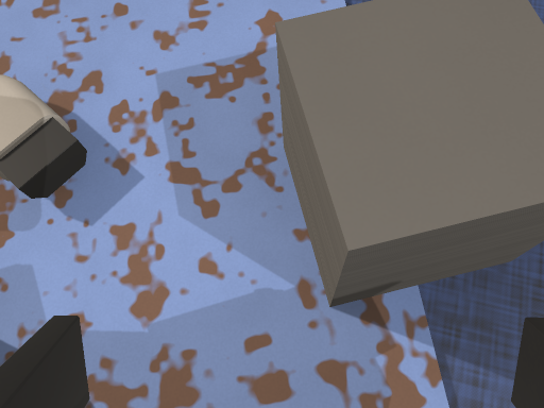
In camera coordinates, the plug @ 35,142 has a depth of 0.14 m.
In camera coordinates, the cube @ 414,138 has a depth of 0.09 m.
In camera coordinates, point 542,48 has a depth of 0.09 m.
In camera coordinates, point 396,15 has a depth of 0.10 m.
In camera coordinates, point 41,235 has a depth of 0.15 m.
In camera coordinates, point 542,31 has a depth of 0.10 m.
